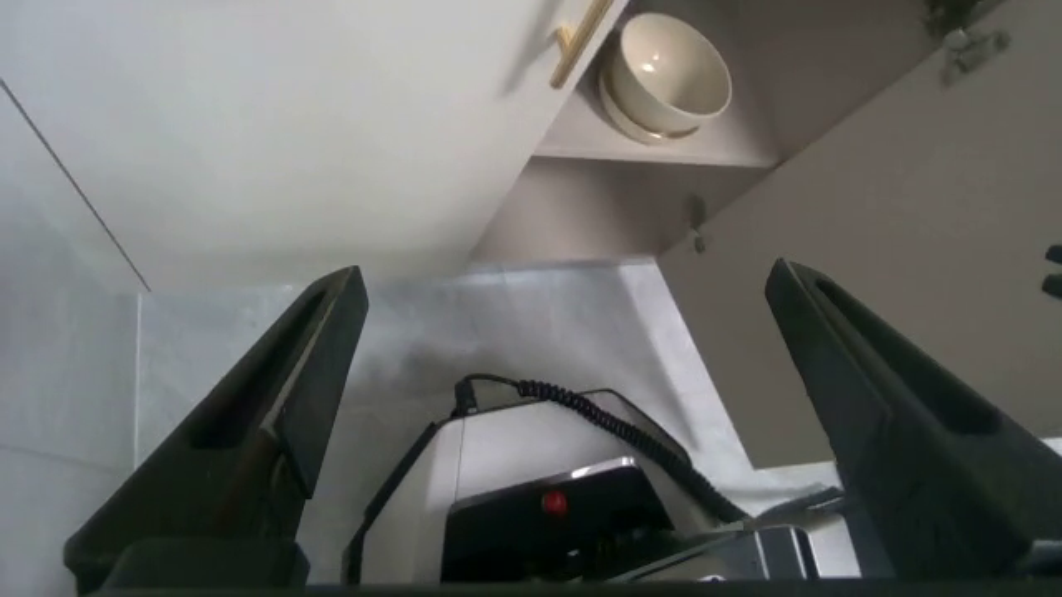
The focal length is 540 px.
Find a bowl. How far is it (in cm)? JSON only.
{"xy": [669, 73], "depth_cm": 64.2}
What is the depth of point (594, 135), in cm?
57.3
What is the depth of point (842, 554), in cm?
46.9
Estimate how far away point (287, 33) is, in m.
0.35
